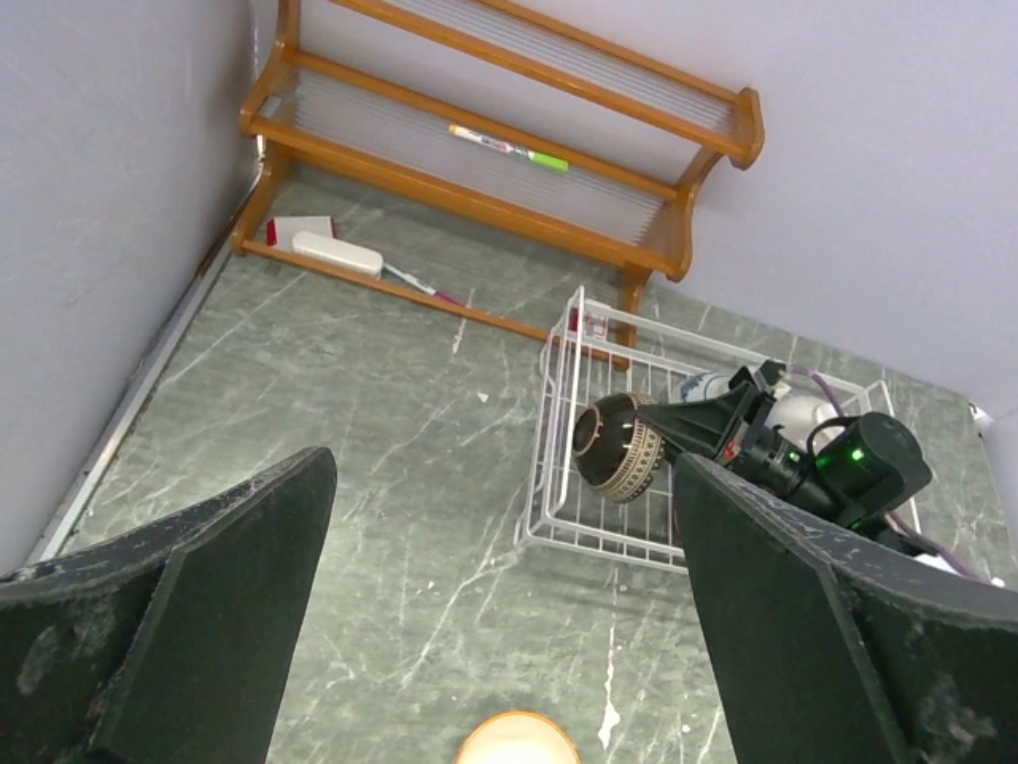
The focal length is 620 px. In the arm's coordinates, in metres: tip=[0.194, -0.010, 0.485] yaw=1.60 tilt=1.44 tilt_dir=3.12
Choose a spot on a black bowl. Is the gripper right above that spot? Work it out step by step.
Black bowl: at (616, 452)
Going straight down, the gripper lands at: (342, 685)
Offset right in the image ≈ 0.211 m
Offset up in the image ≈ 0.193 m
Image right, in the arm's axes = (cos(yaw), sin(yaw)) = (cos(1.60), sin(1.60)) = (-0.029, 1.000)
Image up, in the arm's axes = (-sin(yaw), cos(yaw)) = (-1.000, -0.029)
Move = offset right × image right + offset up × image up = 0.211 × (-0.029, 1.000) + 0.193 × (-1.000, -0.029) = (-0.199, 0.205) m
Target = tip + move = (0.194, -0.010) + (-0.199, 0.205) = (-0.005, 0.195) m
Distance to move = √((-0.199)² + 0.205²) = 0.286 m
Lined up (within 0.02 m)? 0.286 ≥ 0.02, so no
